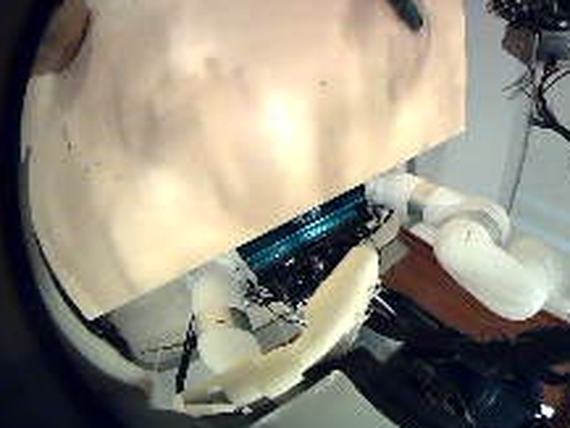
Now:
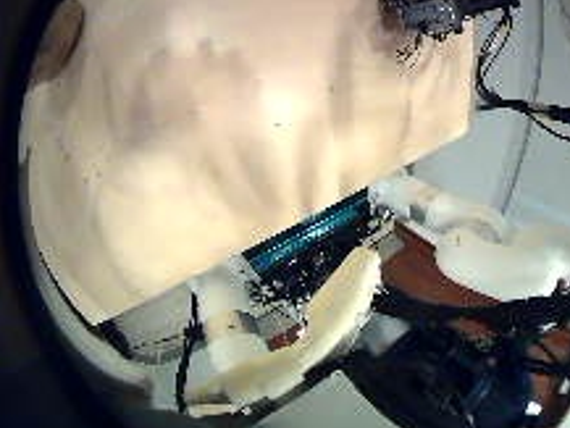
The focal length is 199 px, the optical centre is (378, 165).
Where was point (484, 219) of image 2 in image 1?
[484, 210]
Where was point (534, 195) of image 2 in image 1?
[535, 193]
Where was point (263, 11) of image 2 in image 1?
[260, 9]
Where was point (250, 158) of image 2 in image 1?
[246, 152]
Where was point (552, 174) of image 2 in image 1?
[554, 173]
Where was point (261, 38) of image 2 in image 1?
[257, 34]
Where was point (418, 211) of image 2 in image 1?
[415, 205]
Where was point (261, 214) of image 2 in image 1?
[257, 209]
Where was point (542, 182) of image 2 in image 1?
[544, 181]
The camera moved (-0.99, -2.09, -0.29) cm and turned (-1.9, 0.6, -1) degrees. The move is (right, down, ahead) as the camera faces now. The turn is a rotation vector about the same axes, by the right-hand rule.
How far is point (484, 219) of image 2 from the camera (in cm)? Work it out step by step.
In image 1: (484, 210)
Lens distortion: too large to triangulate
Depth ≈ 33.7 cm
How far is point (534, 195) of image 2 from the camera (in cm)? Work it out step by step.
In image 1: (535, 193)
Lens distortion: too large to triangulate
Depth ≈ 95.1 cm
